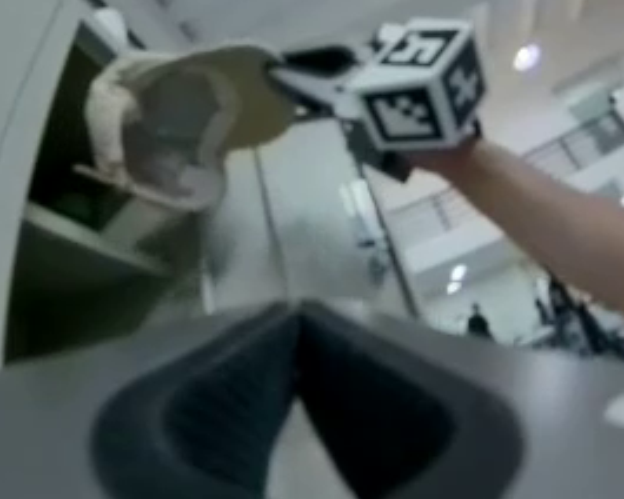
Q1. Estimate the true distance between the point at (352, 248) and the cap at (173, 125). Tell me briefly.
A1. approx 11.0 inches

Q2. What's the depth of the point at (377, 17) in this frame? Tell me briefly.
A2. Estimated at 50.9 inches.

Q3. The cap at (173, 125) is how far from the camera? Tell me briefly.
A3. 15.2 inches or so.

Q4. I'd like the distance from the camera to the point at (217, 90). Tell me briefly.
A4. Close to 14.1 inches.

